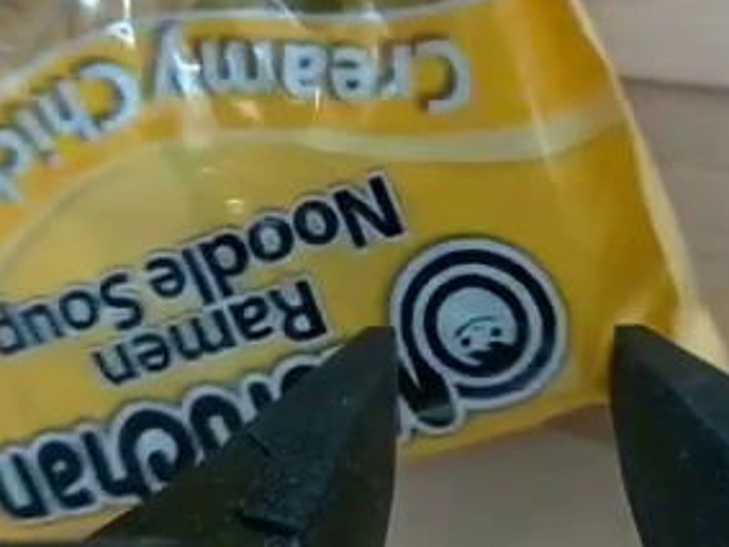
Need the farther of the point at [39, 288] and the point at [709, 494] from the camera.
The point at [39, 288].
Checking: how far is the point at [291, 522] from my camera right now (inches)?
Approx. 2.5 inches.
please estimate depth for the point at [350, 21]
Answer in inches.
Approx. 4.1 inches.
